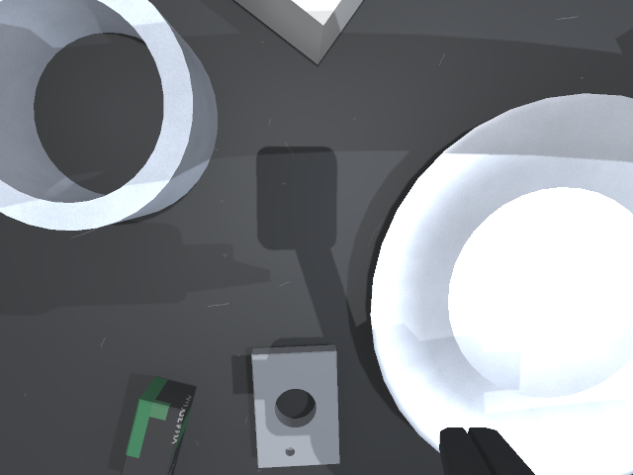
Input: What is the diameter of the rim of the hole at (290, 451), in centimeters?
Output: 0.5 cm
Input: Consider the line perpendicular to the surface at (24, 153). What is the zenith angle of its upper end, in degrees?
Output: 90°
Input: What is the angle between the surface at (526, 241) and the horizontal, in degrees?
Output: 0°
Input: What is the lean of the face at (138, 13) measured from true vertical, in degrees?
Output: 90°
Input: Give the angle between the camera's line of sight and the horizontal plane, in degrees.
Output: 81°
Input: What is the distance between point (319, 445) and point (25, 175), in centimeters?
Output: 18.8 cm
